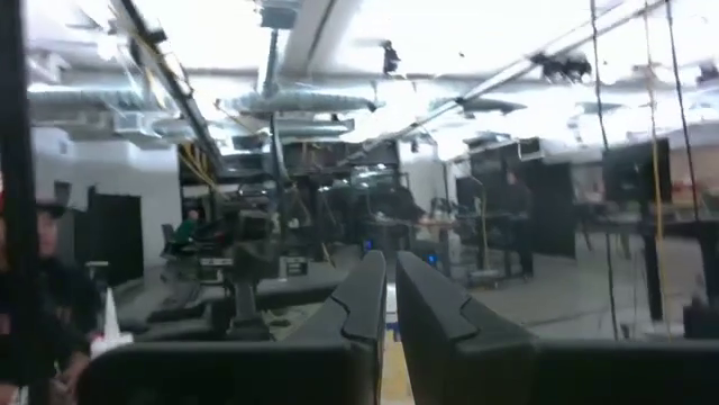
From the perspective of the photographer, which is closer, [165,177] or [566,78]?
[566,78]

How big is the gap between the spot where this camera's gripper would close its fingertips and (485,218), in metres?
4.62

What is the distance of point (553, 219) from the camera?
397.1 centimetres

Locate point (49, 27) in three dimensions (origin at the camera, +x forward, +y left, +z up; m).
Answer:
(3.577, 3.032, 1.756)

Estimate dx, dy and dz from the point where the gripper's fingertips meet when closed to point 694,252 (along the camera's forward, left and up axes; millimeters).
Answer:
(2625, -2557, -341)

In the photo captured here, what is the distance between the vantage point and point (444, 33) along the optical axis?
3779mm

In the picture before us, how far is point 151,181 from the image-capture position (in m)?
4.90

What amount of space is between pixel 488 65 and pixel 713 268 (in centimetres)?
287.2

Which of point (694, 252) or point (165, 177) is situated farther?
point (165, 177)

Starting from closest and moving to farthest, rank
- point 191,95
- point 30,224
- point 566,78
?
point 30,224 < point 566,78 < point 191,95

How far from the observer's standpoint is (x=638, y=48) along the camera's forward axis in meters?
3.61

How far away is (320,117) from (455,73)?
71.10 inches

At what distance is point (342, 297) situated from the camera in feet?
0.25

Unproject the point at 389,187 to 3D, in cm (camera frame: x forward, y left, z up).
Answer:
(486.2, -43.9, 23.5)

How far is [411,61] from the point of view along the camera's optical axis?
4.24 m

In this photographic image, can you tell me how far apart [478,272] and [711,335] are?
2.63m

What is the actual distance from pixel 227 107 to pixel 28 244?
14.829ft

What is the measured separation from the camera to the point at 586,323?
3.25 metres

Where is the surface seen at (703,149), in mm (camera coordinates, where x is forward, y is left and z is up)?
(2882, -2776, 446)

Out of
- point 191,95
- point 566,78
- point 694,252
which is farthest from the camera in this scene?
point 191,95

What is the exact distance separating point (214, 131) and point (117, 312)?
417.1 cm

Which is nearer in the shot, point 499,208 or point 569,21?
point 569,21

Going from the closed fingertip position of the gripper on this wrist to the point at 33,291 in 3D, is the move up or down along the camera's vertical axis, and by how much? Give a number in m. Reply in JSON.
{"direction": "down", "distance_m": 0.130}

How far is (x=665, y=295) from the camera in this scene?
2875 millimetres

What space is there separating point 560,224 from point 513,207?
0.54 metres

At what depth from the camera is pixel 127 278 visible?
4867 millimetres

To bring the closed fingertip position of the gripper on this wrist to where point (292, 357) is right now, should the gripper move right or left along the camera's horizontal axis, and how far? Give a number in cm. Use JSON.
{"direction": "left", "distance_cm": 1.7}
